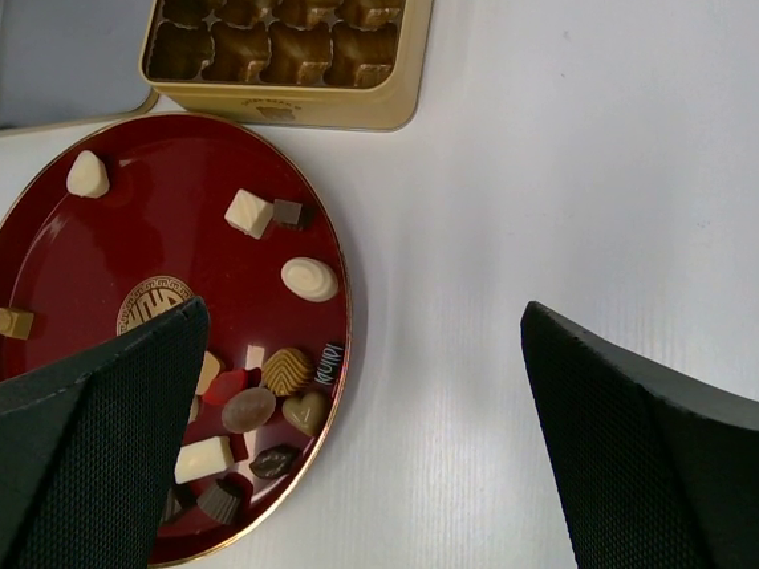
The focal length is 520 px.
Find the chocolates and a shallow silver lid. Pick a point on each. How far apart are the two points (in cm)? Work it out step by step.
Chocolates: at (288, 372), depth ≈ 31.9 cm
Shallow silver lid: at (59, 25), depth ≈ 45.1 cm
Difference in the image plane ≈ 35.2 cm
Depth difference = 45.1 - 31.9 = 13.2 cm
Straight-line distance = √(difference in the image plane² + depth difference²) = √(35.2² + 13.2²) = 37.6 cm
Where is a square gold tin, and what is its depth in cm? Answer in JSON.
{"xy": [279, 106], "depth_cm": 33.9}
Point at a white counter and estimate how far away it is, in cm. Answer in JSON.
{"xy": [583, 131], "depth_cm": 32.0}
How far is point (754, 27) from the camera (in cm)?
30.5
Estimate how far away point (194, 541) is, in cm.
32.1
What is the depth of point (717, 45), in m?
0.31
